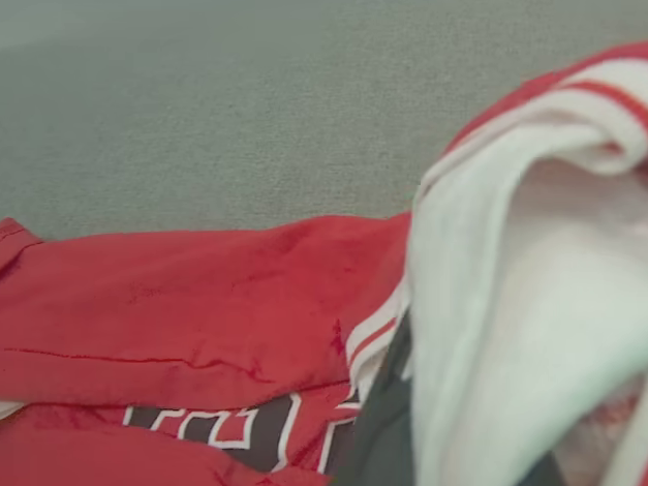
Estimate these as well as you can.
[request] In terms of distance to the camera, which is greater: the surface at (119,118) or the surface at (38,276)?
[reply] surface at (119,118)
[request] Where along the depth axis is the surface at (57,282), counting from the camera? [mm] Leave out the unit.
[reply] 264
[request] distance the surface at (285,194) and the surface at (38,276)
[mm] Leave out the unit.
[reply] 119
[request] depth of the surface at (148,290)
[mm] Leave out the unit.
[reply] 243
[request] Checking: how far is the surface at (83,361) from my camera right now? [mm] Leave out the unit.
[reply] 228
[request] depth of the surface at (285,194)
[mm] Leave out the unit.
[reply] 270
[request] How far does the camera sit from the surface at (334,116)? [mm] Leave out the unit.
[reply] 297
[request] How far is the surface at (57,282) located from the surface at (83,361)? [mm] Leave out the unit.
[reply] 52
